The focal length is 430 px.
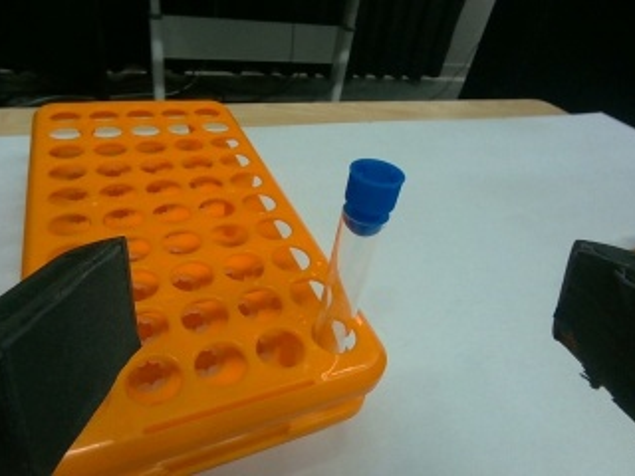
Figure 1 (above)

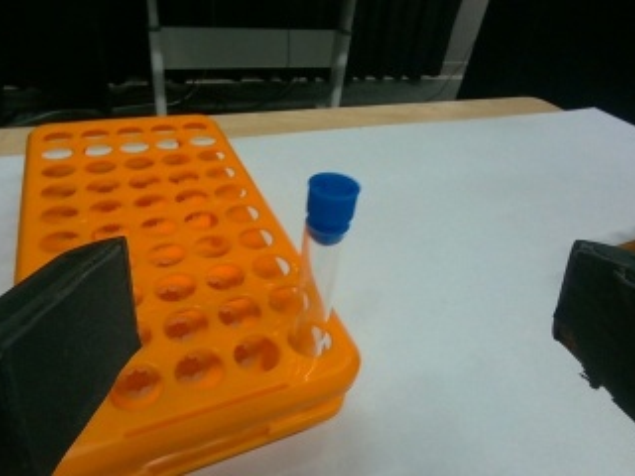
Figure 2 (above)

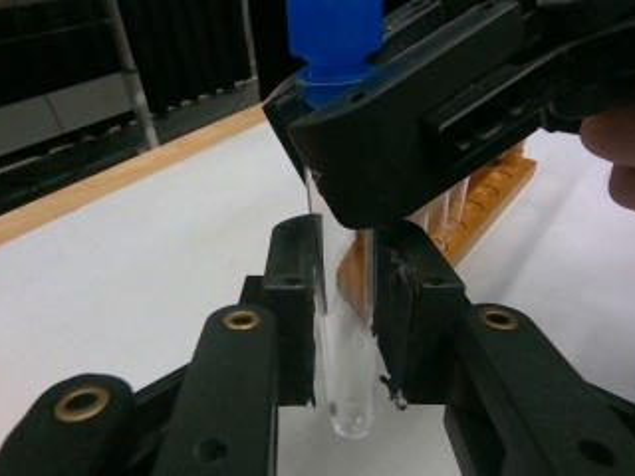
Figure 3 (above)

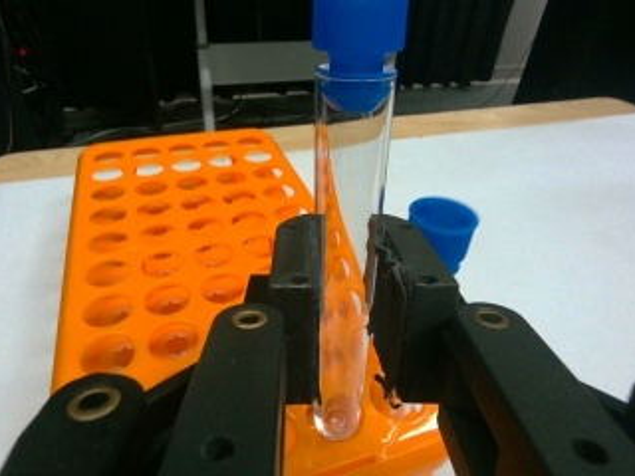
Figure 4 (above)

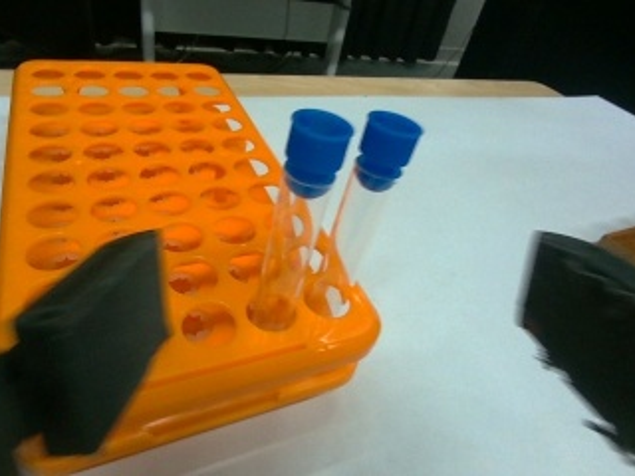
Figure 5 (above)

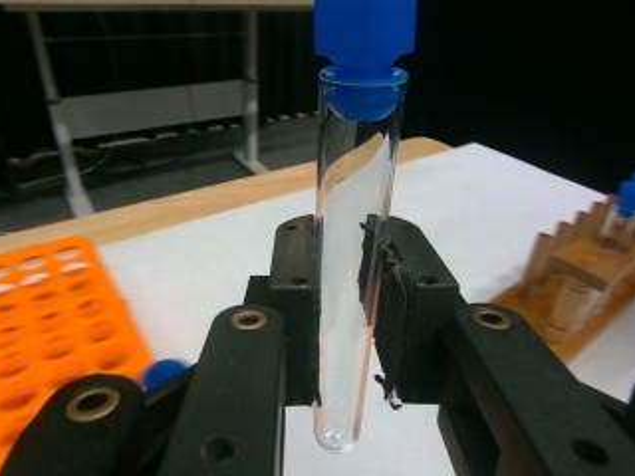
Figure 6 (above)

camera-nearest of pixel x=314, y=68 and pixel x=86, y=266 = Pixel x=86, y=266.
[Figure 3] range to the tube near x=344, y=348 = 9.4 cm.
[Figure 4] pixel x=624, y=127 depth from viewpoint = 49.7 cm.
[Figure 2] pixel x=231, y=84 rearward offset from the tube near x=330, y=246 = 201.9 cm.
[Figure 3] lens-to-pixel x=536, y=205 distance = 36.6 cm.
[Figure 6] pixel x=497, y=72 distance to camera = 115.2 cm.
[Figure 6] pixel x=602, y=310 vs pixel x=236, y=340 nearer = Pixel x=236, y=340.
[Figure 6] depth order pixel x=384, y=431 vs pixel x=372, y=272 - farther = Pixel x=384, y=431.
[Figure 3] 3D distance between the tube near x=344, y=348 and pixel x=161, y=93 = 243.5 cm.
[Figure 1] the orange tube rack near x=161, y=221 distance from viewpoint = 20.7 cm.
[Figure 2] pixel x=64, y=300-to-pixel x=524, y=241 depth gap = 27.8 cm.
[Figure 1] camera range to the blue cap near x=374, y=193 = 12.7 cm.
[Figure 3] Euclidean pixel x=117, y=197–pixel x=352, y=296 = 38.5 cm.
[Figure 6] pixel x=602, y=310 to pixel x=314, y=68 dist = 238.6 cm.
